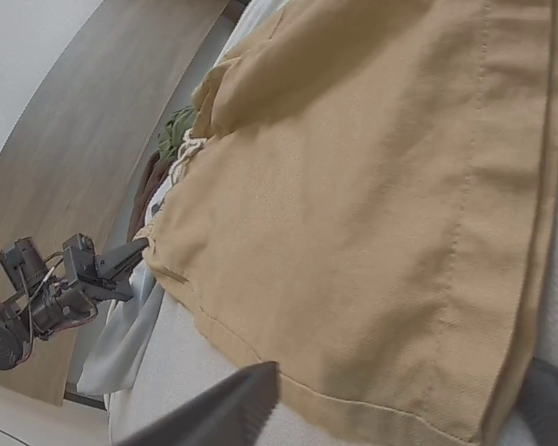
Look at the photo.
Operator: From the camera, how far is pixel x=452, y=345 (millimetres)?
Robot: 76mm or so.
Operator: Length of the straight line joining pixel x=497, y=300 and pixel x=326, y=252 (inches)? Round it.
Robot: It's about 3in.
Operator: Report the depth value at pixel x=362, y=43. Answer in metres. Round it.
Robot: It's 0.16m away.
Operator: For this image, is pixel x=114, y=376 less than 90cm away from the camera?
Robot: yes
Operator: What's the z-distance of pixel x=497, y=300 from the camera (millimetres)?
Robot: 69mm, roughly.
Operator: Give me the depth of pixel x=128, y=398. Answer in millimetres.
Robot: The depth is 491mm.
